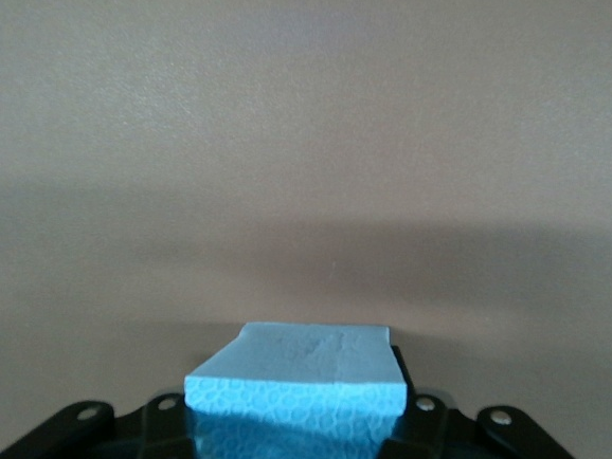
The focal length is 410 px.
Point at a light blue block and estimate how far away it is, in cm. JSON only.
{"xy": [292, 395], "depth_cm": 10.8}
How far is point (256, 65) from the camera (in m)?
0.148
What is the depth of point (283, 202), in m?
0.154
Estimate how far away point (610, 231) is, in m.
0.155
